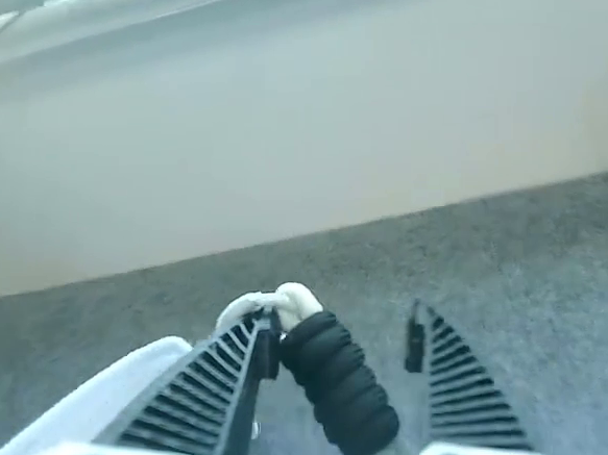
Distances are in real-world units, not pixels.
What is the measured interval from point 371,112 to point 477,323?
216 mm

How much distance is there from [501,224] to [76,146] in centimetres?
40.7

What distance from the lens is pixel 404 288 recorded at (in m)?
0.39

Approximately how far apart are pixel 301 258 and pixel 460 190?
178mm

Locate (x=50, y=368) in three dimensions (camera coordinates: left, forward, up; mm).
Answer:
(229, 439, -128)

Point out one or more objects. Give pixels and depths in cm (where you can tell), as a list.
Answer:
- white knot [280,303]
- pale wall [312,129]: 44.7 cm

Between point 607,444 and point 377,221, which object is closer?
point 607,444

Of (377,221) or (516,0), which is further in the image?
(377,221)

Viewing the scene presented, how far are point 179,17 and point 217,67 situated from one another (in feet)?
0.16

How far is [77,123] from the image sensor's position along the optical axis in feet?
1.46

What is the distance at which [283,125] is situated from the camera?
0.44 metres

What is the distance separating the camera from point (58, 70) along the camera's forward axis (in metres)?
0.42

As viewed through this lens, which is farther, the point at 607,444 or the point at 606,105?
the point at 606,105

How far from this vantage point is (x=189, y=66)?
41.6cm

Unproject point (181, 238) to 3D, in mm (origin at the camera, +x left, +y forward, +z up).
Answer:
(130, 506, -12)

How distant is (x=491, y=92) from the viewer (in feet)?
1.42

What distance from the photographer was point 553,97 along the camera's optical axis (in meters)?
0.43

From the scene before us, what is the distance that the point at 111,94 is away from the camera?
1.413ft
